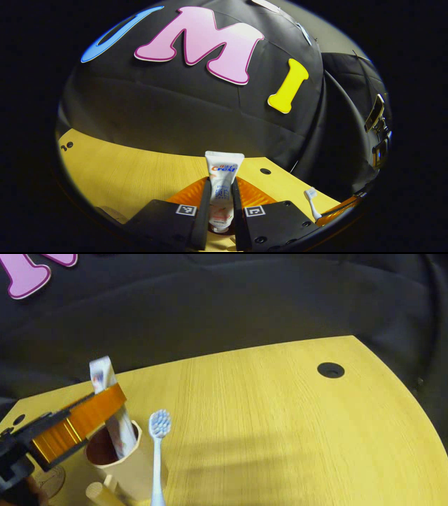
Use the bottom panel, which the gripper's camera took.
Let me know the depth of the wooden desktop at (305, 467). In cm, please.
25.3 centimetres
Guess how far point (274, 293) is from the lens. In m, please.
0.424 metres
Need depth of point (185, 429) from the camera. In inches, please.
13.8 inches
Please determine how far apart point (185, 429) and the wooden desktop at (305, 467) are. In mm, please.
194 millimetres
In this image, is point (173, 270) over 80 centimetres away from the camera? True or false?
false
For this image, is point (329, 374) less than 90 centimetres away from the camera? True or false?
true
